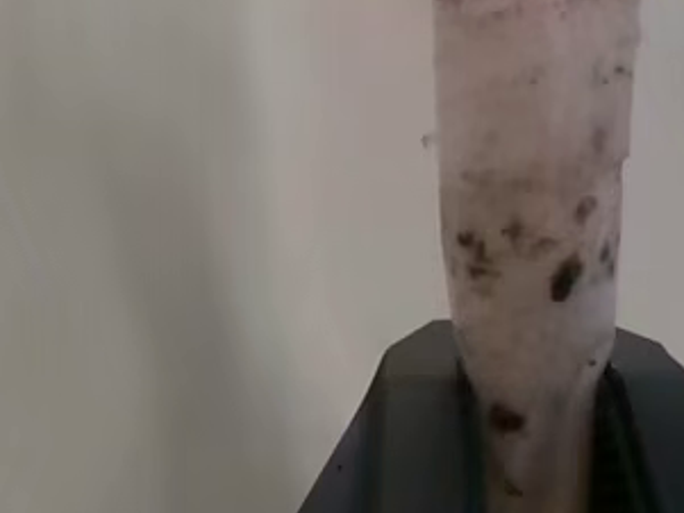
the point at x=376, y=441 depth value:
68 mm
distance from camera to the point at x=414, y=443:
67 mm
3D distance between the point at x=414, y=443 and the point at x=203, y=298:
54 mm
range to the point at x=396, y=371:
75 mm
camera range to the point at x=180, y=328:
110 mm
the point at x=248, y=150 observed depth:
129 mm
